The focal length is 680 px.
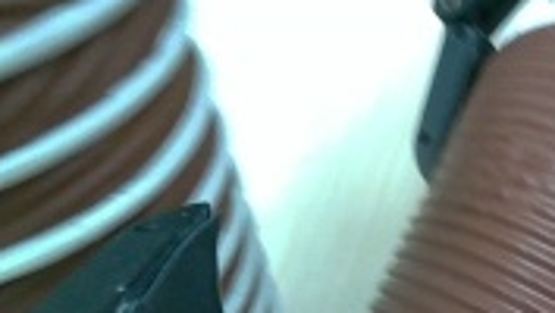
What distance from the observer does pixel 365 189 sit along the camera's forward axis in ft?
0.996

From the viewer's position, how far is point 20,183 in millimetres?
108

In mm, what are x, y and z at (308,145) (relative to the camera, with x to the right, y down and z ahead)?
(16, -5, 335)

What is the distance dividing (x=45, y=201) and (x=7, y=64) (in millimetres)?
23

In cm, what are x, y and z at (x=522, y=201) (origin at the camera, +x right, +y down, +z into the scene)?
(4.1, 0.8, 11.1)

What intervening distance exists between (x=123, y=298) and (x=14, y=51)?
39 millimetres

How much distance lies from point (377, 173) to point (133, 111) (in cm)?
20.6

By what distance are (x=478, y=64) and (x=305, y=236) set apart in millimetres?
146

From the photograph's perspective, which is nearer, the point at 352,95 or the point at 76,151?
the point at 76,151

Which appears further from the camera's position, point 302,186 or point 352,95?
point 352,95

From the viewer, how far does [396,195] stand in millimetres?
296

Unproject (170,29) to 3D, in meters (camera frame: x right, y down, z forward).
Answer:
(-0.018, -0.022, 0.126)

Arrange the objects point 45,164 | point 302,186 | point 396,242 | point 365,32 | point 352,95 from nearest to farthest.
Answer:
1. point 45,164
2. point 396,242
3. point 302,186
4. point 352,95
5. point 365,32

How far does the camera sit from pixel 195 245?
0.307 feet

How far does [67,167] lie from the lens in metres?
0.112

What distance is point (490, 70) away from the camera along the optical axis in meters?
0.139

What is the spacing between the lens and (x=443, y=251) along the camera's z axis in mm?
116

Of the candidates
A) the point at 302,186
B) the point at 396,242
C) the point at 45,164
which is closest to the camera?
the point at 45,164

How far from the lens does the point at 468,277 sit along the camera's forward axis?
0.108m

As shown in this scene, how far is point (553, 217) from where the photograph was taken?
0.348 ft

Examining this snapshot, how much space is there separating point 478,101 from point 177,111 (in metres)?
0.059

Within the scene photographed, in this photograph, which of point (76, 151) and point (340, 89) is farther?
point (340, 89)

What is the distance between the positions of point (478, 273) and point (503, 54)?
0.054 meters
